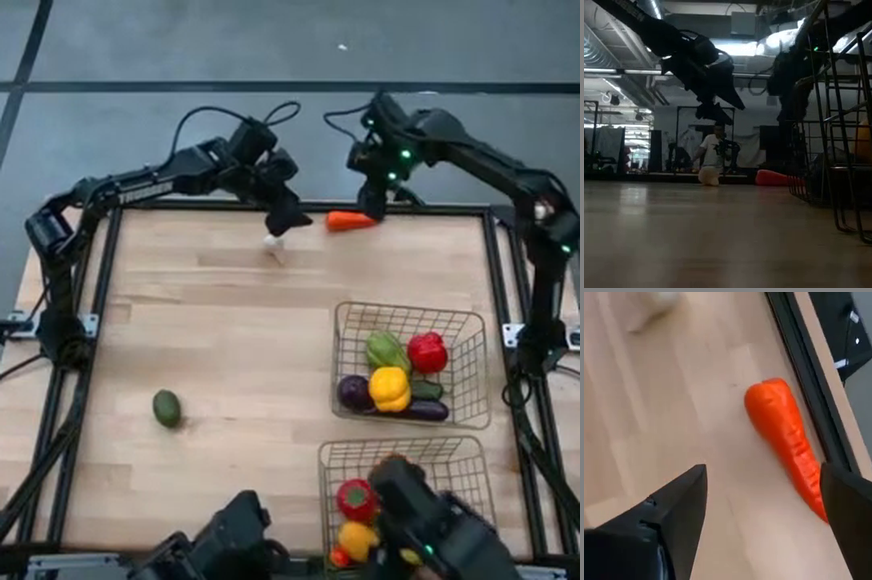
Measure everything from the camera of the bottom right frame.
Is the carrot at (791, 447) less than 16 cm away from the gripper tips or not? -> Yes.
